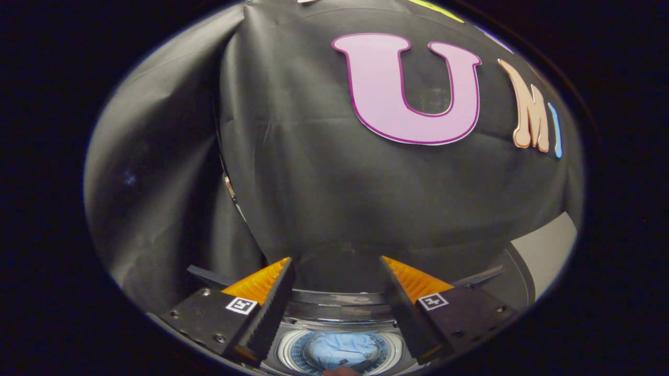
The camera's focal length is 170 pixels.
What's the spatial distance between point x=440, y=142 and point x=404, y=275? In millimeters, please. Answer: That's roughly 272 mm.
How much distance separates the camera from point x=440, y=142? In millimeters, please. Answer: Close to 259 mm.
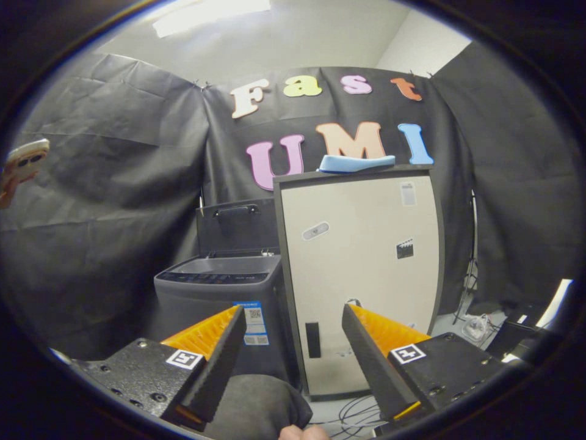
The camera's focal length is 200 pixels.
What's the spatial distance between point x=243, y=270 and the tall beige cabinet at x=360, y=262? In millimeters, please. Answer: That's roughly 435 mm.
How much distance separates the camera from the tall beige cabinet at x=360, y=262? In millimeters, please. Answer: Close to 381 mm.
